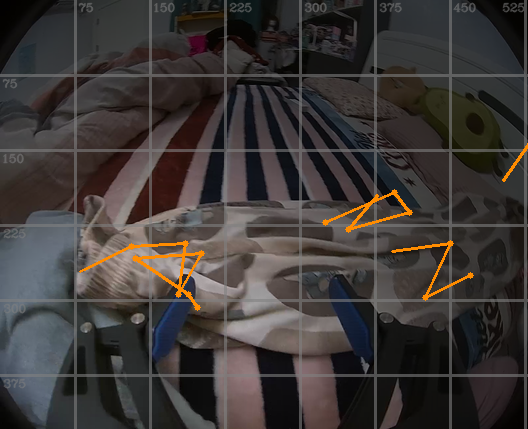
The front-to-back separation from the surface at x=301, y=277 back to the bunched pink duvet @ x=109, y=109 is 0.155 meters.
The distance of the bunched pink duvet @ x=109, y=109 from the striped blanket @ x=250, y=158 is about 0.390 meters.
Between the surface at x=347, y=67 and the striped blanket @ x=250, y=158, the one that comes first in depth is the striped blanket @ x=250, y=158.
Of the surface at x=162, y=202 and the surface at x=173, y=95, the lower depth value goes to the surface at x=162, y=202.
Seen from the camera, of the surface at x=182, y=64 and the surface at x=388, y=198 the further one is the surface at x=182, y=64.
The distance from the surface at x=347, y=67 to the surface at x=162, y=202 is 1.482 meters.
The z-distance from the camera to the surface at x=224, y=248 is 0.215 meters.
